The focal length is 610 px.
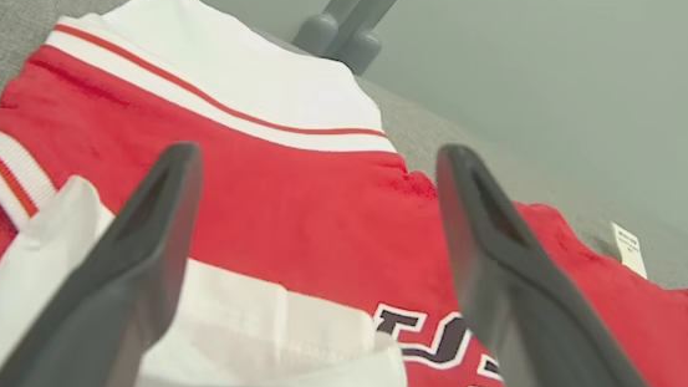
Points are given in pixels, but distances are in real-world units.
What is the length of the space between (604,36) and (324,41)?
0.325 m

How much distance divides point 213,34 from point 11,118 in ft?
0.404

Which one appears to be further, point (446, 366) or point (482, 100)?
point (482, 100)

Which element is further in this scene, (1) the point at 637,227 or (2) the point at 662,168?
(2) the point at 662,168

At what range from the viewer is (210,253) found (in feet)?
0.635

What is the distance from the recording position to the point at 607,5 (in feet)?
2.186

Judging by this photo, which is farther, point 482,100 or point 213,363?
point 482,100

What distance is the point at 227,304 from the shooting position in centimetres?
18.4

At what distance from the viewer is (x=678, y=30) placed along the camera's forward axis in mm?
707

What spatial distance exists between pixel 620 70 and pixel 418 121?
1.645ft

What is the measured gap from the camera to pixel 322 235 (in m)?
0.228

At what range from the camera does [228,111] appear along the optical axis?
0.776 ft

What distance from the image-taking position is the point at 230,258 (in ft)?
0.650

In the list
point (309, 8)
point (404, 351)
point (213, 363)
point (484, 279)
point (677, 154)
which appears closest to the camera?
point (484, 279)

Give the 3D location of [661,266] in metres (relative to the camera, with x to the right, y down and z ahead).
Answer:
(0.214, 0.048, 0.430)

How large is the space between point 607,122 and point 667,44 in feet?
0.416

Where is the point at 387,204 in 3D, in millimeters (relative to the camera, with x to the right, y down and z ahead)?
(18, 4, 258)

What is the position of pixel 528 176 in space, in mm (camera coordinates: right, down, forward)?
(115, -12, 392)

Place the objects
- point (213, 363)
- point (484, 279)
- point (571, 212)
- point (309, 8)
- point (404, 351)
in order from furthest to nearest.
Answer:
point (309, 8), point (571, 212), point (404, 351), point (213, 363), point (484, 279)

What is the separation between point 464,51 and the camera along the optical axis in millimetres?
686

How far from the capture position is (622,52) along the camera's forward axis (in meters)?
0.722

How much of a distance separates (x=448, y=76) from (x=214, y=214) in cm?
54.9
